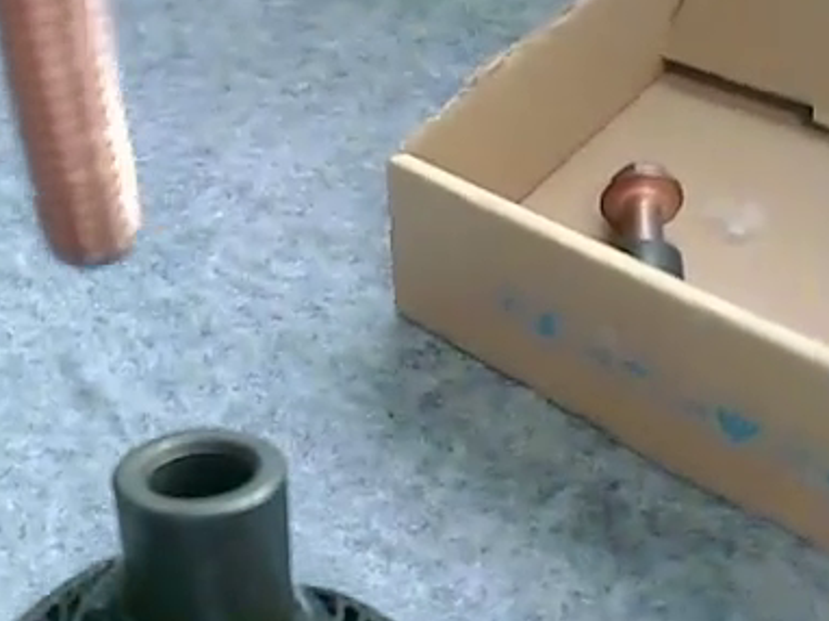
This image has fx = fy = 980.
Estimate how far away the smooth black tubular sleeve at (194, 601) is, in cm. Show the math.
Real span: about 1.9 cm
Edge pixels: (125, 610), (293, 590)
Apparent span = sqrt((293 - 125)^2 + (610 - 590)^2) = 169 px
Depth = focal length * real span / apparent span = 980 * 1.9 / 169 = 11.0 cm
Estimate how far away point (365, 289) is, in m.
0.270
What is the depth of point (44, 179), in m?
0.086
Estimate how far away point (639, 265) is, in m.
0.193
